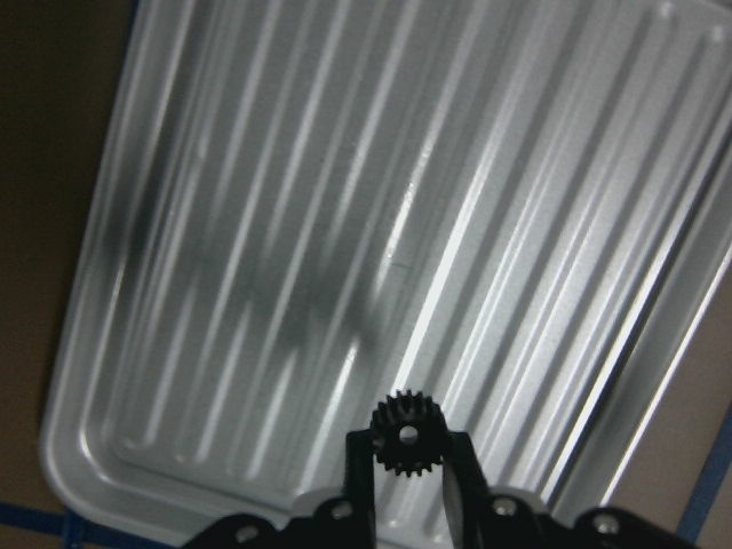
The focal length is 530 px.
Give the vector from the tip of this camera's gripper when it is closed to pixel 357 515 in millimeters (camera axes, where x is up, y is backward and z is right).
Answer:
(7, 48, -14)

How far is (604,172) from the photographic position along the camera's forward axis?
0.177m

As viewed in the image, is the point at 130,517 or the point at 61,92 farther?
the point at 130,517

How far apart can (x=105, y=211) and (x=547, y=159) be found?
14.4cm

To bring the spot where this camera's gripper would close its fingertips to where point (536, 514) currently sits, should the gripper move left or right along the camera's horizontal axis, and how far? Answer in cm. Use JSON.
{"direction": "right", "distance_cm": 2.5}

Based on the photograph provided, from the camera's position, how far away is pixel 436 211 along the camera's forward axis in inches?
7.05

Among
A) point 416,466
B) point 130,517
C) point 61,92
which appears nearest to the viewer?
point 416,466

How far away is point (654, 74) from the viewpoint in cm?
17.1

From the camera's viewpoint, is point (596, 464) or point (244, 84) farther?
point (596, 464)

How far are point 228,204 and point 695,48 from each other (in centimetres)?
16.0

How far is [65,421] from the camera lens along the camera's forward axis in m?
0.187

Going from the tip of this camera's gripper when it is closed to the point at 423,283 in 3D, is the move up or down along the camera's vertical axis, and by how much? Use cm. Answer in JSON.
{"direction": "up", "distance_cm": 5.5}

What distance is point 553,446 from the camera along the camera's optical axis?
198mm

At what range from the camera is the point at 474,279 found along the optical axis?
0.603 feet

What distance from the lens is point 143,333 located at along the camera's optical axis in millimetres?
187

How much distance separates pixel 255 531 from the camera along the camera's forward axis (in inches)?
4.14

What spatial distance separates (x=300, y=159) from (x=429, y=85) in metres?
0.048

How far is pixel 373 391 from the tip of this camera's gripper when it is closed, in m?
0.037

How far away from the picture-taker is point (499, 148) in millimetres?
175

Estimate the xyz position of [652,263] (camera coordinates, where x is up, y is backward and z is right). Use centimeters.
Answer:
(0.4, -18.4, 9.8)

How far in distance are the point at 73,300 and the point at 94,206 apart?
0.033 metres

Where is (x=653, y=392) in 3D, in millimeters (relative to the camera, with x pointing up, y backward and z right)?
(-42, -188, 101)

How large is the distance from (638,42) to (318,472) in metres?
0.184

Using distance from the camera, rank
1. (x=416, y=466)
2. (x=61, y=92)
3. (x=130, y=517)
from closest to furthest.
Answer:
(x=416, y=466) < (x=61, y=92) < (x=130, y=517)

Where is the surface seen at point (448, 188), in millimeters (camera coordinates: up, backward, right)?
(29, -178, 27)

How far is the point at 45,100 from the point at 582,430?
0.218 meters
